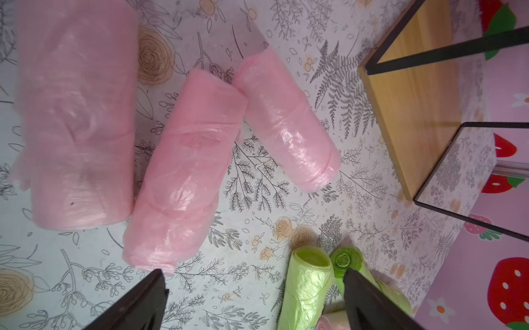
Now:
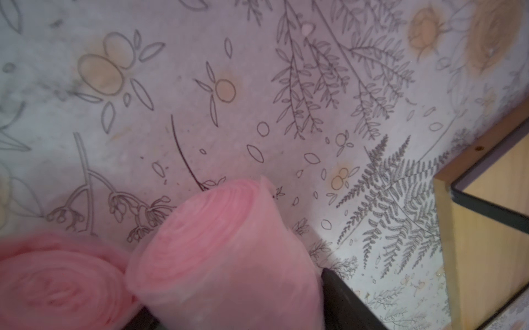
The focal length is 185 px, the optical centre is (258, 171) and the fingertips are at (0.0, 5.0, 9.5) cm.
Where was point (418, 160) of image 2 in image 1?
[346, 56]
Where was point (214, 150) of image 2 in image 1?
[250, 43]
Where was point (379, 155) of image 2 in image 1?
[325, 52]
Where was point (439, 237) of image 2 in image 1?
[373, 111]
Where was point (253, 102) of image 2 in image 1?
[263, 20]
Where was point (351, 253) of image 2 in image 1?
[324, 116]
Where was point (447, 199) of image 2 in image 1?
[366, 77]
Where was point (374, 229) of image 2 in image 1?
[333, 100]
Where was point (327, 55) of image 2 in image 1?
out of view
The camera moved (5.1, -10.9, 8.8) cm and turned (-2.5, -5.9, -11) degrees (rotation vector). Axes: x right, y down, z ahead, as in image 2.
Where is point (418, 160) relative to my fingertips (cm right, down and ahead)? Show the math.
Same point in image 1: (346, 56)
Lens distortion: small, but non-square pixels can throw off triangulation
Estimated depth ≈ 11.8 cm
Right of the camera = (x - centre x) · depth / focal length = (418 - 258) · 11.8 / 185 = 10.2 cm
Down from the camera = (y - centre y) · depth / focal length = (160 - 171) · 11.8 / 185 = -0.7 cm
Offset = (right, down, depth) - fingertips = (10.2, -0.7, 11.8) - (0.0, 5.0, 9.5) = (10.2, -5.7, 2.3) cm
Would closing now pinch that exact spot? no
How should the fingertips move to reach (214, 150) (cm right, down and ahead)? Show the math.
Same point in image 1: (250, 43)
Lens distortion: small, but non-square pixels can throw off triangulation
Estimated depth ≈ 8.0 cm
Right of the camera = (x - centre x) · depth / focal length = (214 - 258) · 8.0 / 185 = -1.9 cm
Down from the camera = (y - centre y) · depth / focal length = (150 - 171) · 8.0 / 185 = -0.9 cm
Offset = (right, down, depth) - fingertips = (-1.9, -0.9, 8.0) - (0.0, 5.0, 9.5) = (-1.9, -5.9, -1.5) cm
Would closing now pinch that exact spot? no
